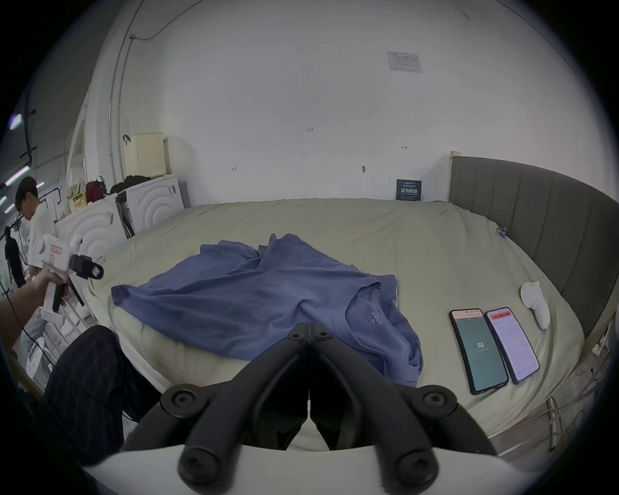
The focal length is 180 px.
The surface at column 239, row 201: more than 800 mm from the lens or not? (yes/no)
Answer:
Yes.
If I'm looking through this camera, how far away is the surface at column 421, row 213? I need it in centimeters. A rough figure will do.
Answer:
71 cm.
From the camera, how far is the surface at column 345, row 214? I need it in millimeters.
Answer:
772 mm.
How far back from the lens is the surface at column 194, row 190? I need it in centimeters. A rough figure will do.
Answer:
147 cm.
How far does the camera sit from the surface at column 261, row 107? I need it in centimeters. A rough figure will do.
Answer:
103 cm.
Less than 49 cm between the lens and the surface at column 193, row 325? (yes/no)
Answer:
Yes.
